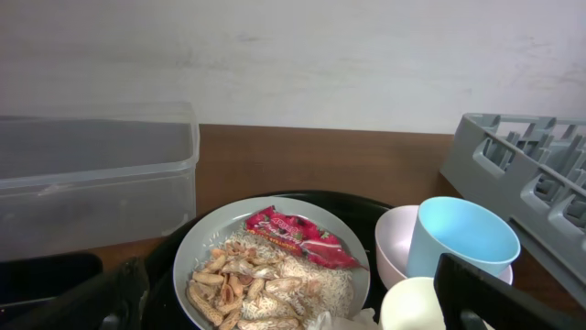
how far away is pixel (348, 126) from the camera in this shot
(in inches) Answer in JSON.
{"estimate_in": 24.9}
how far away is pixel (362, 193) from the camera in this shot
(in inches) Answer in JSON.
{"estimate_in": 17.1}
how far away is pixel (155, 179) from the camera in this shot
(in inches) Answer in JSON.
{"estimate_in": 11.1}
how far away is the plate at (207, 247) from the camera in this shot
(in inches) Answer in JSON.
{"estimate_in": 12.4}
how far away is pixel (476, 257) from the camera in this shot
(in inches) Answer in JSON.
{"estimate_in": 10.4}
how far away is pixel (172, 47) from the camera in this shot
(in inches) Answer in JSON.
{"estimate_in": 20.7}
